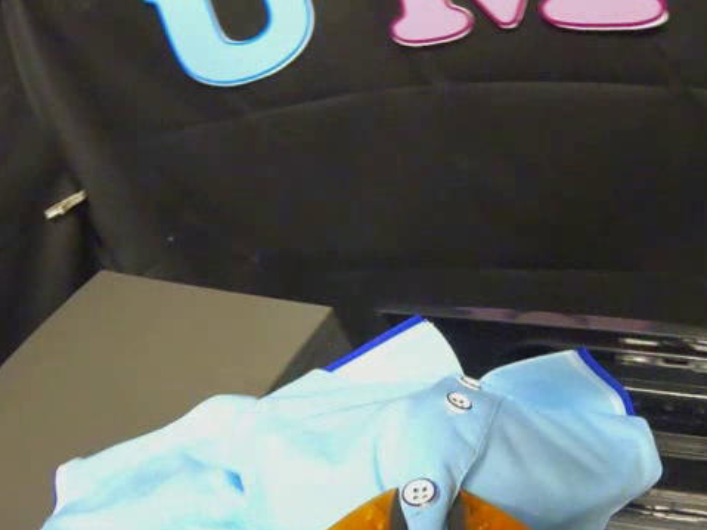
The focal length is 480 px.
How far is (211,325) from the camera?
37.7 centimetres

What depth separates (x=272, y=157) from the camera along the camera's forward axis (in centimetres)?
86.5

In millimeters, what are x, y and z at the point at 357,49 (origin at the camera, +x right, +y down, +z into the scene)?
(-6, -370, 660)

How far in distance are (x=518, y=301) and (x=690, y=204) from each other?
37.2cm

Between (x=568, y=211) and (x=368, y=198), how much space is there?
0.34 m

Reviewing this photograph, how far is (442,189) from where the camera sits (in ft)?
2.50

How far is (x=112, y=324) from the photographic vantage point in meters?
0.45

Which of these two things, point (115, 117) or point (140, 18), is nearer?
point (140, 18)

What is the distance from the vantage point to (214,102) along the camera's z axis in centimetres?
82.8

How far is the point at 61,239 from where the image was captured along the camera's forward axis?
1116 mm

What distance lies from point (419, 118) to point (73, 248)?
0.98m

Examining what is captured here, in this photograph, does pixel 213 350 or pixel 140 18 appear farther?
pixel 140 18

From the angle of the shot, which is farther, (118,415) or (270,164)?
(270,164)

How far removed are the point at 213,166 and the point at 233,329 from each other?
0.68 metres

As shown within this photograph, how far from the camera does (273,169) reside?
2.902ft

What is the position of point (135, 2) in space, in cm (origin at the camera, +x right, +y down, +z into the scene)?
(-44.1, -57.7, 72.1)

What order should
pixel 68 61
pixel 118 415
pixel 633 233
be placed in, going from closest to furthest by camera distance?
pixel 118 415
pixel 633 233
pixel 68 61

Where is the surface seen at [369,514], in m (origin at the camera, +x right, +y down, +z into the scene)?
(0.002, 0.078, 0.116)

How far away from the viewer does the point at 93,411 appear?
1.163 feet

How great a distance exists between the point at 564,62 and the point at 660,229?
31.8 cm

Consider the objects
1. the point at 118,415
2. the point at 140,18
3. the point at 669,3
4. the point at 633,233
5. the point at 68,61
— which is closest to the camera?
the point at 118,415

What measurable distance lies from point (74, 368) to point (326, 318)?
280 millimetres

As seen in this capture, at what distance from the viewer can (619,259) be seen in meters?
0.69
